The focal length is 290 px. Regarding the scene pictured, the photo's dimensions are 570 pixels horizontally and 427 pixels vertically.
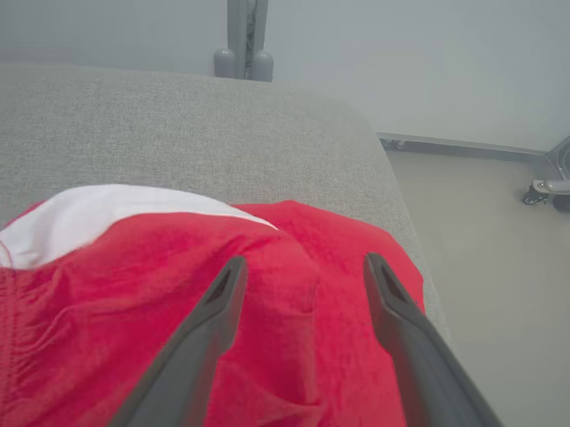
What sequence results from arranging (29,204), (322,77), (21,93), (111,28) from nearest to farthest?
(29,204) < (21,93) < (111,28) < (322,77)

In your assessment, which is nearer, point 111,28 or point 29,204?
point 29,204

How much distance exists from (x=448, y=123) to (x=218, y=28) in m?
0.611

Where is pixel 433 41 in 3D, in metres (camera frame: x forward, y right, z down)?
(0.547, 0.291, -0.337)

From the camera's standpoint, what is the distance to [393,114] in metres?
0.712

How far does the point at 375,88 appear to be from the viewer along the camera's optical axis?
63.8 centimetres

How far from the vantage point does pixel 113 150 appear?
9.09 inches

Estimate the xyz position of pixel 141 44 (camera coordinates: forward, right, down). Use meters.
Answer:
(0.497, -0.242, -0.286)

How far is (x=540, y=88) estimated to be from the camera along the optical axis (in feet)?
2.124

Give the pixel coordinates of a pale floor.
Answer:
(515, 308)

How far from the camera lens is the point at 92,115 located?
0.246 metres

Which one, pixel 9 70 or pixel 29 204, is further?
pixel 9 70

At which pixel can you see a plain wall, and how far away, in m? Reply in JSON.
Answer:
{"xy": [426, 66], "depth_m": 0.593}

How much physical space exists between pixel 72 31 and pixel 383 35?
530mm

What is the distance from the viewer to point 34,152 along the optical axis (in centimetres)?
21.6

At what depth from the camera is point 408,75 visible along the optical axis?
0.612 meters

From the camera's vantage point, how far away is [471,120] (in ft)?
2.433

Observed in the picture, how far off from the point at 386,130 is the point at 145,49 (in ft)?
1.887
